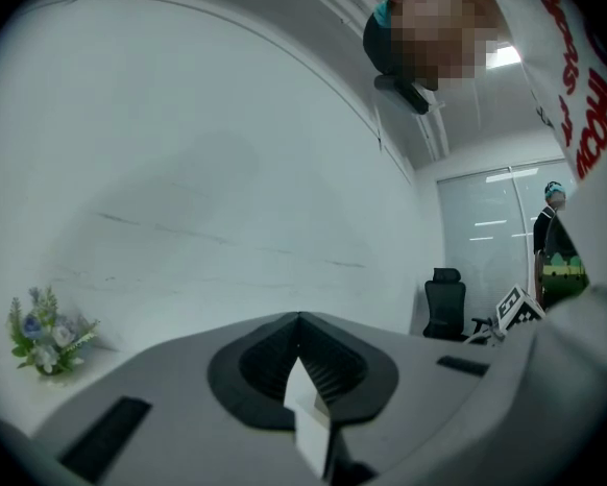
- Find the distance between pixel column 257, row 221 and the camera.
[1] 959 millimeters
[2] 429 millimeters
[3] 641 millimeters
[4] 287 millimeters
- [2]
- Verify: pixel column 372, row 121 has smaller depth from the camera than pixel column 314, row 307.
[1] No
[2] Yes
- [1]
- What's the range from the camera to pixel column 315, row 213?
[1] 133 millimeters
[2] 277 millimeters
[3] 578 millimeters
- [3]
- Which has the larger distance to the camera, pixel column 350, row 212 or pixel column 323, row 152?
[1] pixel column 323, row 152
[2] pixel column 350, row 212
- [2]
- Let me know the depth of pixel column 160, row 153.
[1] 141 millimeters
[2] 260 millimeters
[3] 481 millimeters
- [2]
